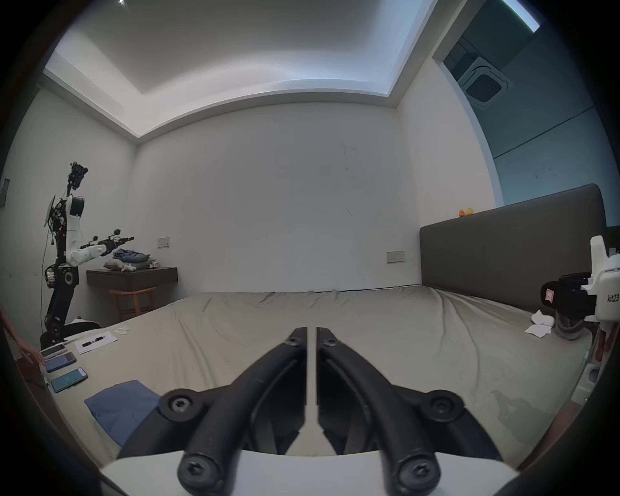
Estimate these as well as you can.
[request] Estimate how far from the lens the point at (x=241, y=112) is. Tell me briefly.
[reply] The camera sees the point at (x=241, y=112) at a depth of 1496 millimetres.
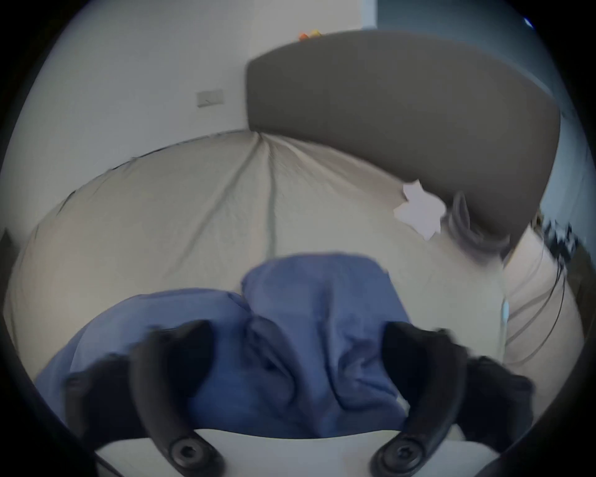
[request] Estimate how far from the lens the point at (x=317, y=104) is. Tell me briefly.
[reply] The camera sees the point at (x=317, y=104) at a depth of 564 millimetres.
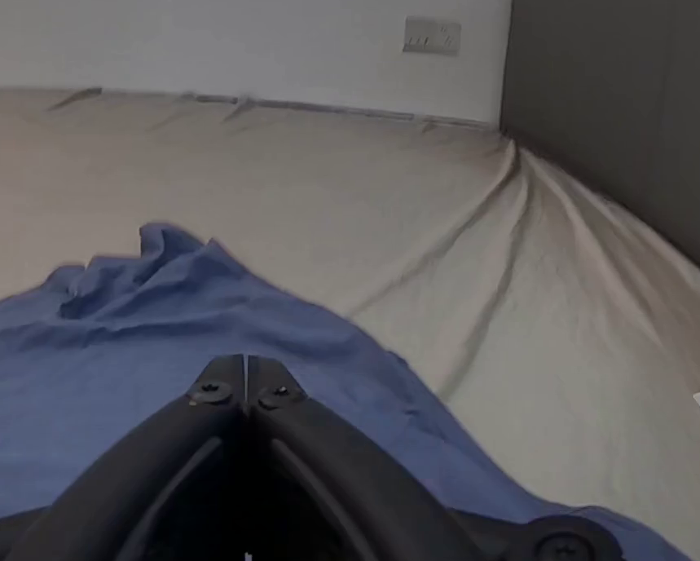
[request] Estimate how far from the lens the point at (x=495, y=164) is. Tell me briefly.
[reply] The camera sees the point at (x=495, y=164) at a depth of 1002 millimetres.
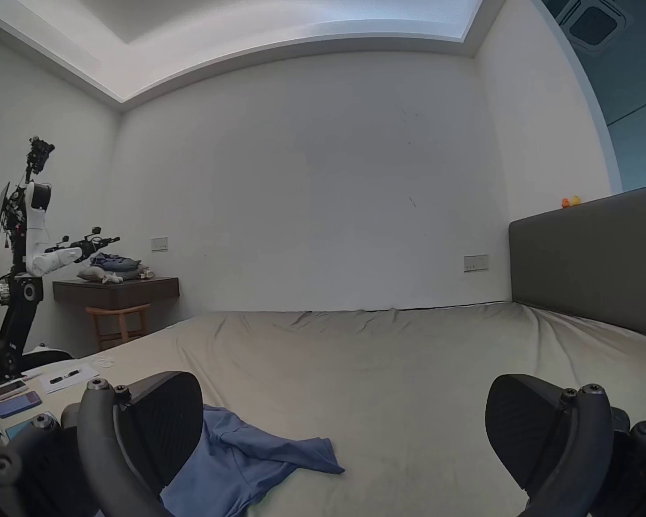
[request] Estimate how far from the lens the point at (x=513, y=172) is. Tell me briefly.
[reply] The camera sees the point at (x=513, y=172) at a depth of 1242 millimetres.
